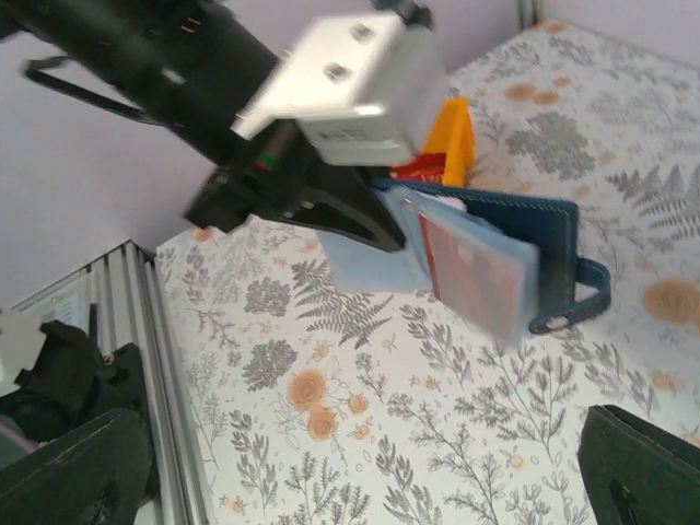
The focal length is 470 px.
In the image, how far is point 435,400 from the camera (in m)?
0.412

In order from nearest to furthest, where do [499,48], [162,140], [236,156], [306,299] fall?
[236,156] < [306,299] < [162,140] < [499,48]

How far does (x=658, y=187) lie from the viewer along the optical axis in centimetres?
47.1

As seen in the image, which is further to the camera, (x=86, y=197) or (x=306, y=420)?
(x=86, y=197)

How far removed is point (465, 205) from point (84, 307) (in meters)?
0.626

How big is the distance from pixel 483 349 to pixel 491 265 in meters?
0.245

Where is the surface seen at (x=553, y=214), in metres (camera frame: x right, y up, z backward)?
(0.080, 0.019, -0.182)

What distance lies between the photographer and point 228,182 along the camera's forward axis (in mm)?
183

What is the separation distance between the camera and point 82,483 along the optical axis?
76 millimetres

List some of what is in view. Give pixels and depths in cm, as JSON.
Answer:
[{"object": "red credit card", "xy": [463, 269], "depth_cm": 22.2}, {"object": "aluminium rail", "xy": [166, 376], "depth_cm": 53.6}]

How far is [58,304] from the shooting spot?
68.6 centimetres

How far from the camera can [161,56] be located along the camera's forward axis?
181 millimetres

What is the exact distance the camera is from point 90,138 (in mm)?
611

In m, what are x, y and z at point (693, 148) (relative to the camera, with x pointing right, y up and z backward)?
(0.364, 0.121, -0.486)

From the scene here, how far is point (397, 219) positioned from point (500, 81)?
1.734 feet

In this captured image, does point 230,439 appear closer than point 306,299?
Yes

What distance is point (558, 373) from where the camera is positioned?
0.392m

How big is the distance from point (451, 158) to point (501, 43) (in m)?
0.405
